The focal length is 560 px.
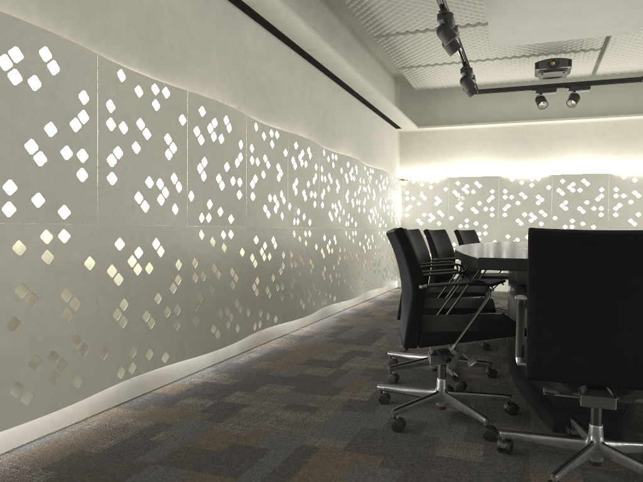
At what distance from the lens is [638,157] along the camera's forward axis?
6.33 m

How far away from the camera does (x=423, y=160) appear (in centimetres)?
718

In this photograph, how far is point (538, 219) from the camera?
657 cm

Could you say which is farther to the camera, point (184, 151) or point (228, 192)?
point (228, 192)

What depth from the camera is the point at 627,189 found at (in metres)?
6.25

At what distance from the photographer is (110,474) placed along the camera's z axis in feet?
5.53

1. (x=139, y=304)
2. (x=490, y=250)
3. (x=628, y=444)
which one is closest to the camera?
(x=628, y=444)

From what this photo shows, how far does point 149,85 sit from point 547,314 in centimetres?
186

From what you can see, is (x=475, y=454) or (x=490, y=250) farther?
(x=490, y=250)

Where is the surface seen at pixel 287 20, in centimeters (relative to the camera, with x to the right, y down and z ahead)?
(-21, -135, 340)

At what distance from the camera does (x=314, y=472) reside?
67.1 inches

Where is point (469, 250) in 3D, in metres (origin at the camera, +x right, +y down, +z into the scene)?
(0.69, 0.04, 2.58)

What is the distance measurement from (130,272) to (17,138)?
708 mm

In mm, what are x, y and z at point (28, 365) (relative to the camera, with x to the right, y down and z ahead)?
(-968, 412, 1840)

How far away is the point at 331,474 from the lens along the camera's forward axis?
66.6 inches

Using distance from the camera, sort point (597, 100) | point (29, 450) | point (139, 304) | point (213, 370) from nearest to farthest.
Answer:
point (29, 450) < point (139, 304) < point (213, 370) < point (597, 100)

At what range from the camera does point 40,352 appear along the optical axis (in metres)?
1.89

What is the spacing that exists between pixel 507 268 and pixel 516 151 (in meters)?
5.39

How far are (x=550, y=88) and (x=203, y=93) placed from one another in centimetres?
353

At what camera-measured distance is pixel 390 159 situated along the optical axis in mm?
6835

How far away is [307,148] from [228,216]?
1209 millimetres

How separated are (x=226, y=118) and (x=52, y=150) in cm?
133

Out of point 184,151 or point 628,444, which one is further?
point 184,151
